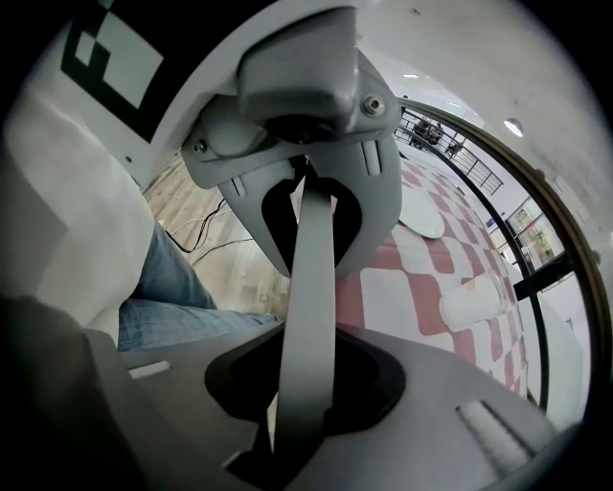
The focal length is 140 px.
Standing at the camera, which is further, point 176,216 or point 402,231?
point 176,216

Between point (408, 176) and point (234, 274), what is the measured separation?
1.004 metres

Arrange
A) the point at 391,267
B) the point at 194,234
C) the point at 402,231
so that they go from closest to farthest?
the point at 391,267 < the point at 402,231 < the point at 194,234

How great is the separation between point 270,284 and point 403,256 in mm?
804

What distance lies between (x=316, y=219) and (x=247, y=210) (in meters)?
0.057

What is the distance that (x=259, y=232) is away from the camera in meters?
0.110

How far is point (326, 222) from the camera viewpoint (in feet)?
0.237

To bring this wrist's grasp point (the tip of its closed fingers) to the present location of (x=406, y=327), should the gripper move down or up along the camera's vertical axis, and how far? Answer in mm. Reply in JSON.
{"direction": "down", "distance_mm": 38}

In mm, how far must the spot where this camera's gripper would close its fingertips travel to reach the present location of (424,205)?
347

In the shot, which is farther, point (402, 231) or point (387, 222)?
point (402, 231)

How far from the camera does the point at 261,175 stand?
0.083 meters

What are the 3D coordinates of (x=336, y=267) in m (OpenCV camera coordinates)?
(0.025, 0.015, 0.117)

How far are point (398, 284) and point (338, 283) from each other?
0.082m

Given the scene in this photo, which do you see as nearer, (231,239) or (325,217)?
(325,217)

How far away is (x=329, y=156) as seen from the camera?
0.067 meters

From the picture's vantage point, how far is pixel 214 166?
76 millimetres

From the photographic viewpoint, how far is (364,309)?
14.3cm

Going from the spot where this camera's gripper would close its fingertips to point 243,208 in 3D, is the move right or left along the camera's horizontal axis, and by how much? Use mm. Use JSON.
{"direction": "left", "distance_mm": 39}

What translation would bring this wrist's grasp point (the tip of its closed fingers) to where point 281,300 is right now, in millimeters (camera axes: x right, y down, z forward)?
(-145, 255, 717)

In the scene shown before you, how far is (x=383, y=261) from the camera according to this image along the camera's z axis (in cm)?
17.8

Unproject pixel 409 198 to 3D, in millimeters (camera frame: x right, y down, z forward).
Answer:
(225, -111, 269)

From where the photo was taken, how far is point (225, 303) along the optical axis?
767 millimetres

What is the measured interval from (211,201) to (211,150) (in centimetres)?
148.1

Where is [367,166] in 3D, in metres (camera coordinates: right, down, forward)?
(0.032, -0.043, 0.066)

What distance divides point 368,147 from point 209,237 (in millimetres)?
1222

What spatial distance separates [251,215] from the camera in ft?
0.336

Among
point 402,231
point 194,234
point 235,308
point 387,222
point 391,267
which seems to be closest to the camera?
point 387,222
